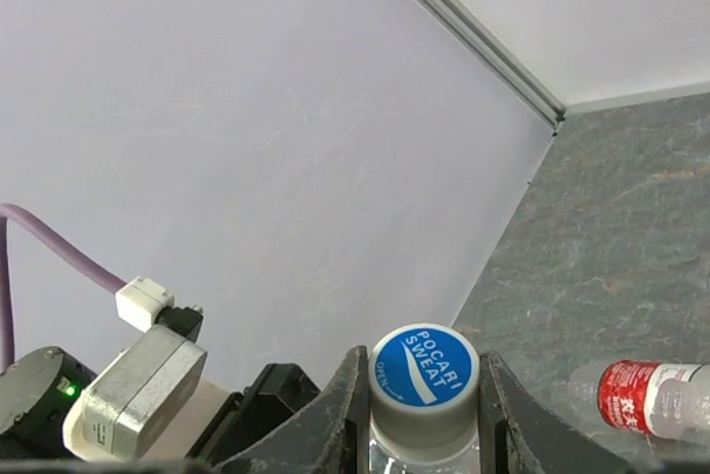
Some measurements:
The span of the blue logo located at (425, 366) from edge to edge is 0.024 m.
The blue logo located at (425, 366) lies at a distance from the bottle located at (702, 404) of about 0.349 m.
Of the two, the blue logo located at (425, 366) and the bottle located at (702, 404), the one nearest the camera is the blue logo.
